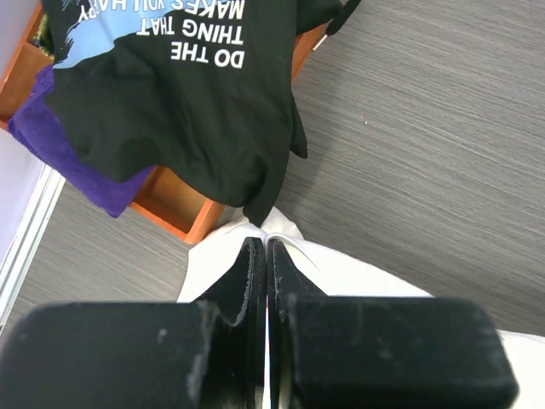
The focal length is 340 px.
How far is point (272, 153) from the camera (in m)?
0.267
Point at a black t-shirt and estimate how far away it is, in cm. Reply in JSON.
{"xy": [176, 84], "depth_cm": 26.3}
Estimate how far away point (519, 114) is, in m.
0.311
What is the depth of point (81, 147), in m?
0.267
